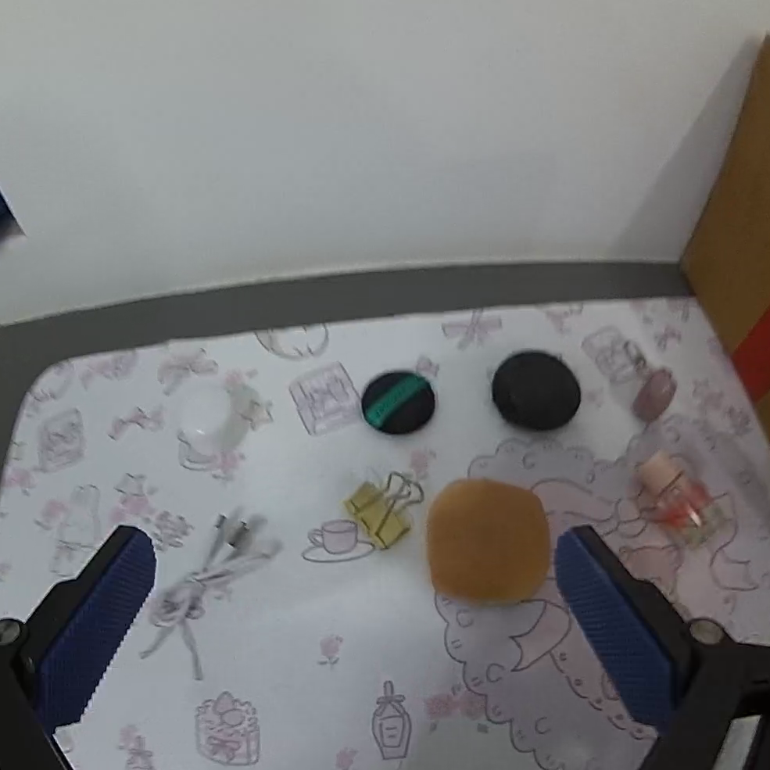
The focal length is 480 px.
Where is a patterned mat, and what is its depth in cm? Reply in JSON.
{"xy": [312, 663], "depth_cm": 19.9}
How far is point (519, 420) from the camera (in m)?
0.254
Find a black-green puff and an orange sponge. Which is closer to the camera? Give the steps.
Black-green puff: pixel (396, 402), depth: about 25.9 cm
Orange sponge: pixel (488, 551), depth: about 20.6 cm
Comparison: 20.6 < 25.9
Closer to the camera: orange sponge
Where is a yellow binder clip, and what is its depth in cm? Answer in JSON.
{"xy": [384, 513], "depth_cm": 23.4}
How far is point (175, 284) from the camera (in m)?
0.333
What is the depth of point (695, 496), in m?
0.204
